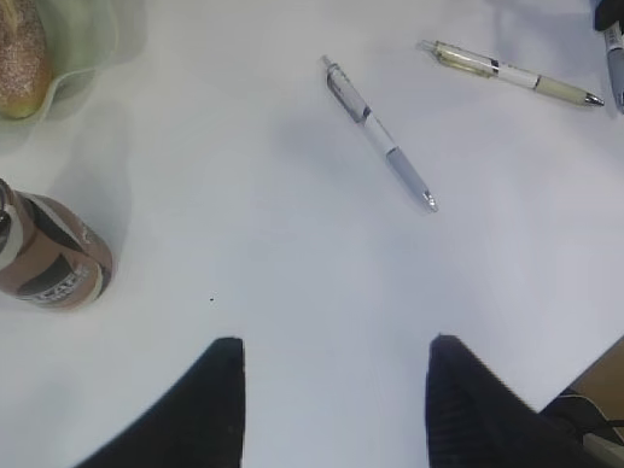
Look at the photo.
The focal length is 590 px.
Out of the surface at 9,135 and the surface at 561,404, which is closer in?
the surface at 9,135

In the actual world, the surface at 192,233 is how far from the surface at 561,404?
816 millimeters

Distance of the surface at 192,233 from the lens?
420 millimeters

From where this photo was taken, how far away is the surface at 388,111?
455 millimeters

farther from camera: the surface at 155,36 or the surface at 220,378?
the surface at 155,36

How far away does the surface at 442,170 sit from the point where this was shot?
443 millimeters

Give the 3D distance separating the surface at 220,378 and the surface at 388,111.
382 millimeters

